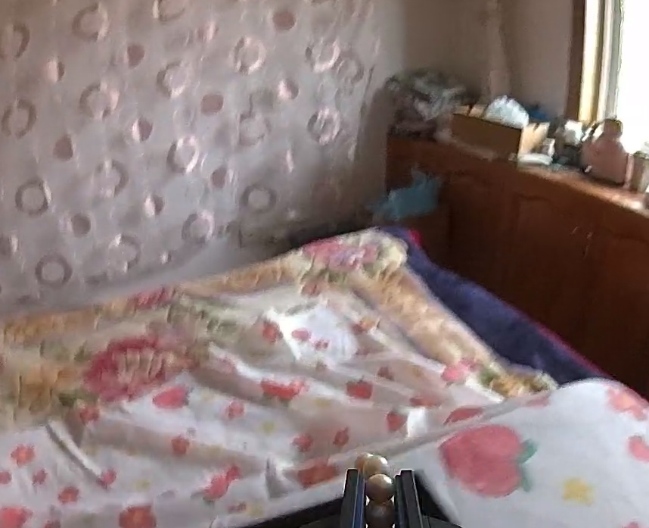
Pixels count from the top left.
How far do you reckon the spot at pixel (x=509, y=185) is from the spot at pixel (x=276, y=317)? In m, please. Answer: 1.04 m
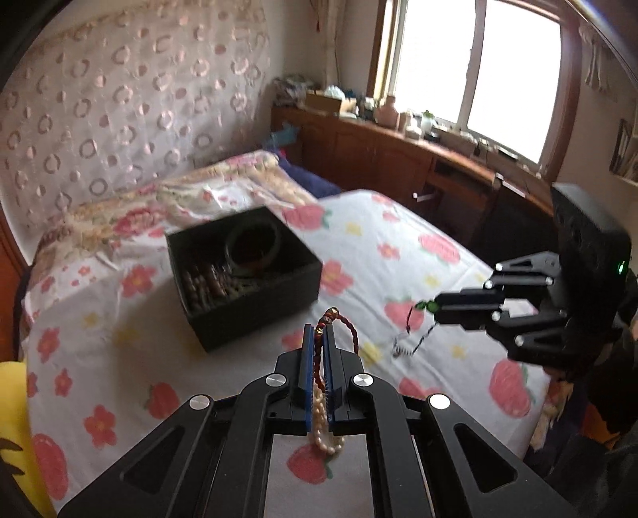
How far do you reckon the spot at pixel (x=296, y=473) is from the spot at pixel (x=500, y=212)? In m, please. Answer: 0.84 m
